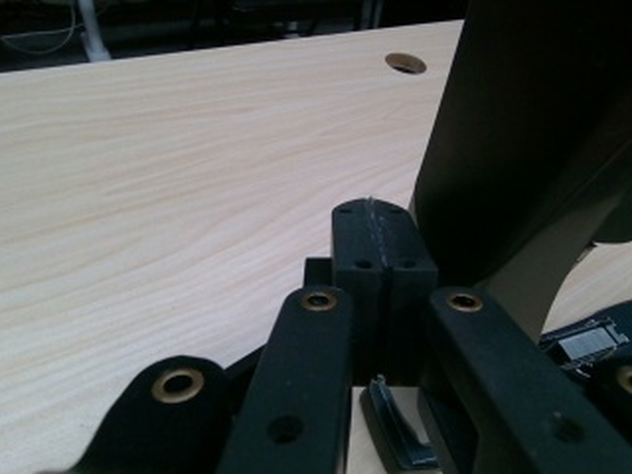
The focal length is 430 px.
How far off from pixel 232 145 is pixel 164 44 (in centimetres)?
153.0

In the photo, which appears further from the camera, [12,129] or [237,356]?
[12,129]

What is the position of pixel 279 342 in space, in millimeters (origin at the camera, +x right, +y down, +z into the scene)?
(-6, 16, 66)

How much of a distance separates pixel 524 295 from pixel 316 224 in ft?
0.692

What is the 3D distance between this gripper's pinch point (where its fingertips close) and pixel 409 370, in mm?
32

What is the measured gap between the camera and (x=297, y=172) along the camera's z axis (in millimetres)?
339

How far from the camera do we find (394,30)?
0.551 meters

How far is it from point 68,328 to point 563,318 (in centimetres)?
30.3

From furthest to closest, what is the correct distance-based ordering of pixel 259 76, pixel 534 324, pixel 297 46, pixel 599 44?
pixel 297 46
pixel 259 76
pixel 534 324
pixel 599 44

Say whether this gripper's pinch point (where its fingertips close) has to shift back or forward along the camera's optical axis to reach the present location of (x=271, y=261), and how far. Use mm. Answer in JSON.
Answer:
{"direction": "forward", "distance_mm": 168}

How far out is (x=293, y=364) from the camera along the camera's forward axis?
6.1 centimetres

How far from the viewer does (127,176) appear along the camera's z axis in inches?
12.28

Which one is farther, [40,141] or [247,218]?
[40,141]

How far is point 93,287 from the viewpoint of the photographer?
0.823 feet

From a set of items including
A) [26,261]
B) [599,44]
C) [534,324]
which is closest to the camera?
[599,44]

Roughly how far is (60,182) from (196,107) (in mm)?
130

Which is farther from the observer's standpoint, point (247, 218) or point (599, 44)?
point (247, 218)

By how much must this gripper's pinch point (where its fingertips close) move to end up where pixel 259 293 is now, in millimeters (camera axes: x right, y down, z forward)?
(-50, 28, 151)

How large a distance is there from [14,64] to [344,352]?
5.873 ft

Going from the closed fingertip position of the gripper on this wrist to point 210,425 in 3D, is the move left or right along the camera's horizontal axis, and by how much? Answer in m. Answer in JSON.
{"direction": "left", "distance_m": 0.029}

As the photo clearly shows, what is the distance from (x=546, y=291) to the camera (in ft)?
0.337

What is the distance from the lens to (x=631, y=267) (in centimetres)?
31.9

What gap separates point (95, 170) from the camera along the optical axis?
311 millimetres

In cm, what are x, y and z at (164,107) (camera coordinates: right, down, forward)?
(-12.9, -11.1, 37.1)

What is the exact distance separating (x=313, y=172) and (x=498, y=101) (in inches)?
10.41

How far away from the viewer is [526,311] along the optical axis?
0.111 metres

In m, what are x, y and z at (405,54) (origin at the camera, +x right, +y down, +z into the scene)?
(0.109, -0.220, 0.509)
